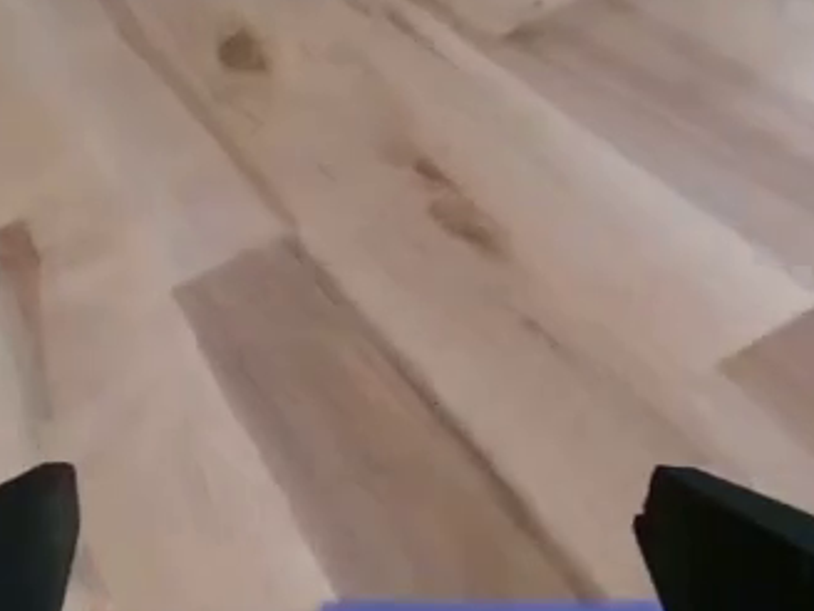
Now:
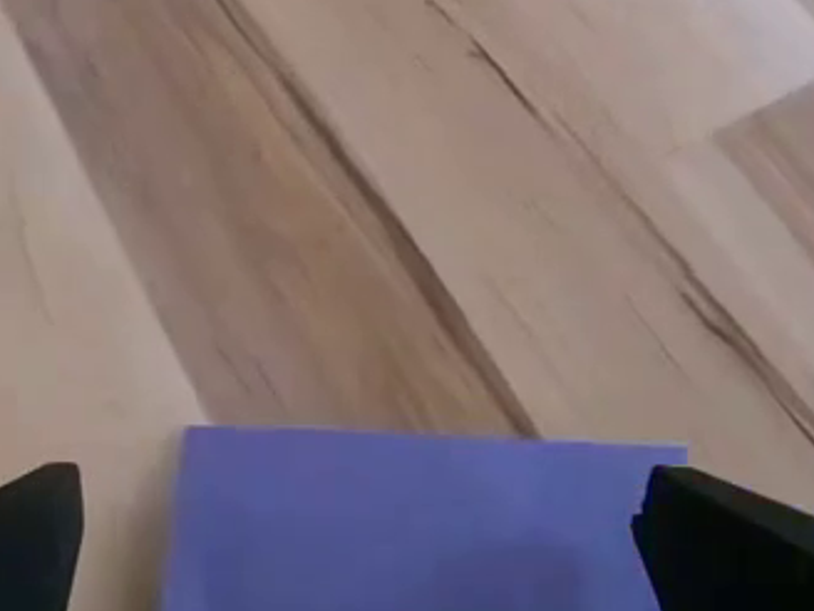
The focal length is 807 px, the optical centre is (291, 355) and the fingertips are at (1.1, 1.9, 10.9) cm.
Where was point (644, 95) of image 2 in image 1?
[659, 340]
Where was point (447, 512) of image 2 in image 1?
out of view
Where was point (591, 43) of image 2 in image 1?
[614, 307]
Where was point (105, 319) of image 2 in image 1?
[261, 529]
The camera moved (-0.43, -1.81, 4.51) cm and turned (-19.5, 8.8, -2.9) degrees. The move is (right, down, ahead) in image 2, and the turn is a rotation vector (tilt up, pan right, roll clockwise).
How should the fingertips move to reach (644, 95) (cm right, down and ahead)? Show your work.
Same point in image 1: (659, 340)
Lens distortion: small
Without the rotation = (659, 340) rotated by (19.5, -8.8, 2.9) degrees = (542, 78)
Parallax in x = 542 - 644 = -102 px
Pixels from centre = 542 - 291 = 251 px
Depth = (focal length * move right - pixels from centre * move ahead) / parallax = (807 * (-0.43) - 251 * 4.51) / (-102) = (-347.01 - 1132.01) / (-102) = -1479.02 / (-102) = 14.5 cm
Right of the camera = (x - centre x) * depth / focal length = (644 - 291) * 14.5 / 807 = 6.3 cm
Down from the camera = (y - centre y) * depth / focal length = (95 - 355) * 14.5 / 807 = -4.7 cm
Offset = (right, down, depth) - fingertips = (6.3, -4.7, 14.5) - (1.1, 1.9, 10.9) = (5.2, -6.6, 3.6) cm
Between the fingers? no
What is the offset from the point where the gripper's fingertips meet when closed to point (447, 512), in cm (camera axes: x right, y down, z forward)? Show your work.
Same point in image 1: out of view, so can't triangulate
Estimated depth: about 11.8 cm
Right of the camera = (x - centre x) * depth / focal length = (447 - 291) * 11.8 / 807 = 2.3 cm
Down from the camera = (y - centre y) * depth / focal length = (512 - 355) * 11.8 / 807 = 2.3 cm
Offset = (right, down, depth) - fingertips = (2.3, 2.3, 11.8) - (1.1, 1.9, 10.9) = (1.2, 0.4, 0.9) cm
Between the fingers? maybe
